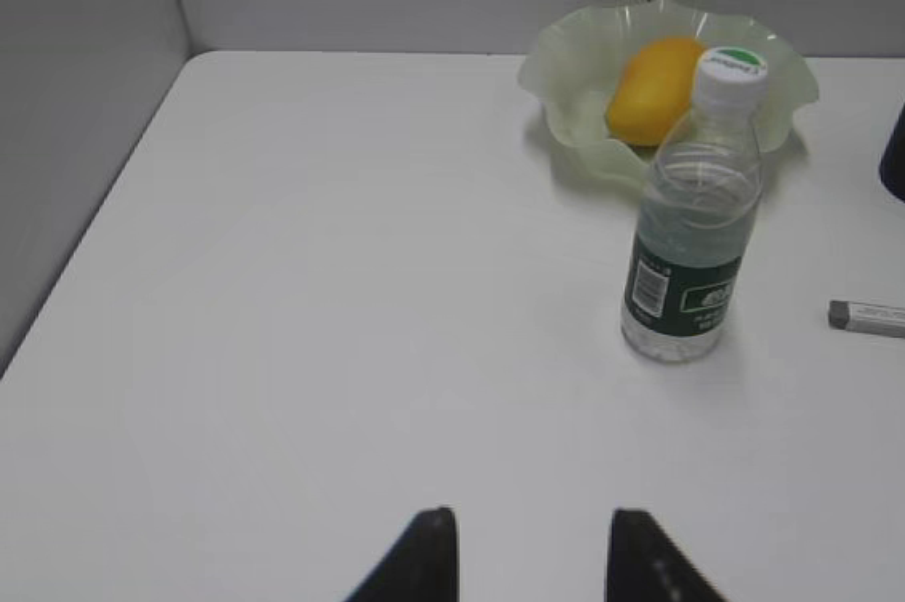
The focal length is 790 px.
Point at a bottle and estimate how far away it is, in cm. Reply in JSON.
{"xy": [702, 191], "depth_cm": 37.3}
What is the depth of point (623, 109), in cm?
56.3
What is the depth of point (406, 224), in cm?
53.7
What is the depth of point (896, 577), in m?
0.37
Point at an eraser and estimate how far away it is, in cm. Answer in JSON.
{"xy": [849, 316], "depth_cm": 46.8}
